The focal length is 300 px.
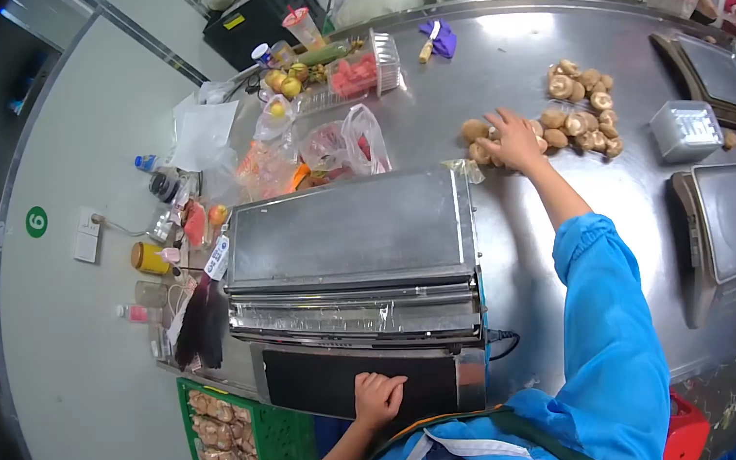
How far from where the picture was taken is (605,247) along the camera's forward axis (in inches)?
10.99

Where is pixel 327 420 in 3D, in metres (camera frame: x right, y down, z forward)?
(-0.160, 0.671, 0.898)

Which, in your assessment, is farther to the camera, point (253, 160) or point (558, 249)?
point (253, 160)

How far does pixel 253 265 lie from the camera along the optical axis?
55.7 centimetres

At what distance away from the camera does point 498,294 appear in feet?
1.74

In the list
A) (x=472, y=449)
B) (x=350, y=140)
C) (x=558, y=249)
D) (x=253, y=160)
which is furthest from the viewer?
(x=253, y=160)

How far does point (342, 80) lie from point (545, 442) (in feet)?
2.79

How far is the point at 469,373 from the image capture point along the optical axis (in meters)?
0.43

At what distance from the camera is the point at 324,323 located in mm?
469

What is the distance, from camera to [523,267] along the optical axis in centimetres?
53.6

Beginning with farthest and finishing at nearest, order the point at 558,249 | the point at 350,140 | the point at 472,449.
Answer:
the point at 350,140 → the point at 558,249 → the point at 472,449

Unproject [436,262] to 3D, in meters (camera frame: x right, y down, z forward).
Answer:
(0.099, 0.046, 0.421)

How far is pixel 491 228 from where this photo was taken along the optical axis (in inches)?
22.47

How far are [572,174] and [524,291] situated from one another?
0.913 ft

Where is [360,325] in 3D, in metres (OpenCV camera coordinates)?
(-0.014, 0.147, 0.445)

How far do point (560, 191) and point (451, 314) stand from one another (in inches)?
9.92

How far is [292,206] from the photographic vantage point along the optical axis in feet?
1.80

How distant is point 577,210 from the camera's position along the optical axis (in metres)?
0.36

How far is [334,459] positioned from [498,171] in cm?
64.1

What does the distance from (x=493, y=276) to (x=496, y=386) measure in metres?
0.22

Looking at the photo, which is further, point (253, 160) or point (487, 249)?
point (253, 160)

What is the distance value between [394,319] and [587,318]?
26.9 centimetres
